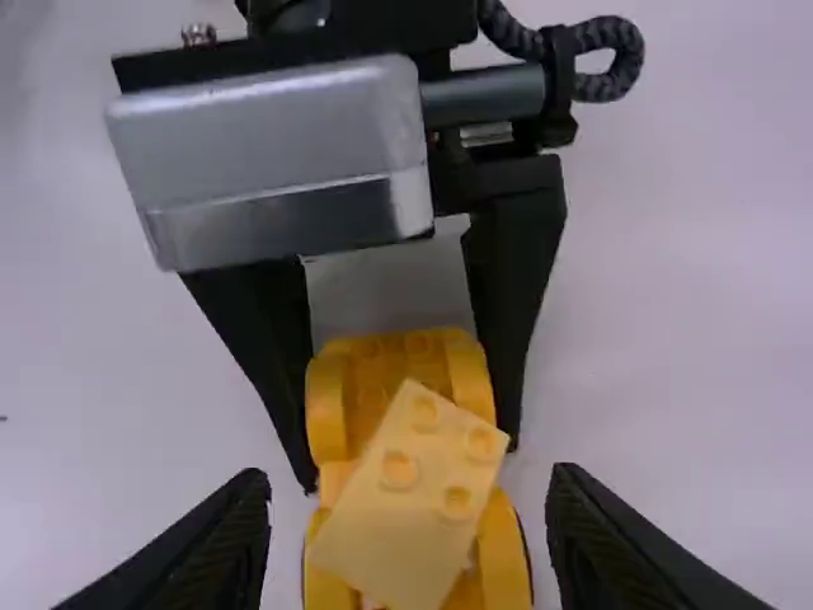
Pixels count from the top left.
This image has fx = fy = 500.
Find the distance between the yellow block @ [396, 536] and the camera. Answer in inches. Roughly is fine. Digits only. Answer: 5
Gripper-frame vertical error to the yellow block @ [396, 536], in inches? Roughly is fine. Digits only. Positive means up. Answer: -1
